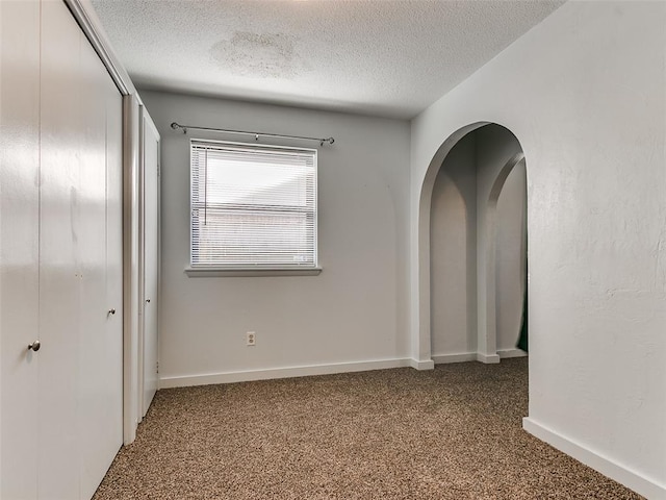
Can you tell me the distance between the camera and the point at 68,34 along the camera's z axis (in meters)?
1.50

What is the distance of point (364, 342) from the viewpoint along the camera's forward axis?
374 centimetres

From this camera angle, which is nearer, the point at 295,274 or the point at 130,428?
the point at 130,428

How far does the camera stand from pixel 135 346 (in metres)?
2.34

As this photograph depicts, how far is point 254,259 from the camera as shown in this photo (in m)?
3.45

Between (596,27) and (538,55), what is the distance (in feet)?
1.23

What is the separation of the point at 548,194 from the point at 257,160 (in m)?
2.29

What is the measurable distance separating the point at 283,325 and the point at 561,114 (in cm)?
256

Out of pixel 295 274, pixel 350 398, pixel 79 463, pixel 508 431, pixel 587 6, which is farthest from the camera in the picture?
pixel 295 274

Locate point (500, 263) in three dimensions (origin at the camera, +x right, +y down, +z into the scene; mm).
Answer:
(1754, 137, 4207)

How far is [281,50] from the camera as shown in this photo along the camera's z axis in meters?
2.60

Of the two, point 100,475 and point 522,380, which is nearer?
point 100,475

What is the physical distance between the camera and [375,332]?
12.4ft

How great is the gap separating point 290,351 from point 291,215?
47.5 inches

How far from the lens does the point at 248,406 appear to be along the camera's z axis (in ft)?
9.18

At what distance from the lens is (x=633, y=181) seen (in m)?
1.80

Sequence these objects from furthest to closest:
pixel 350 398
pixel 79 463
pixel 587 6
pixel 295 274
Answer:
pixel 295 274 > pixel 350 398 > pixel 587 6 > pixel 79 463

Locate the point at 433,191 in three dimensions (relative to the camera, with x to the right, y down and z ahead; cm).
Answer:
(99, -58, 394)

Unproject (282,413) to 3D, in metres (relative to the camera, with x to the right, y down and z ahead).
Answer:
(-0.34, 1.09, 2.69)

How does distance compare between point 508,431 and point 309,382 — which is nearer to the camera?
point 508,431

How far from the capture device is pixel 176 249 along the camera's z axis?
10.7 ft

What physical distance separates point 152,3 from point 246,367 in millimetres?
2654

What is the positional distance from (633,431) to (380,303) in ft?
7.26
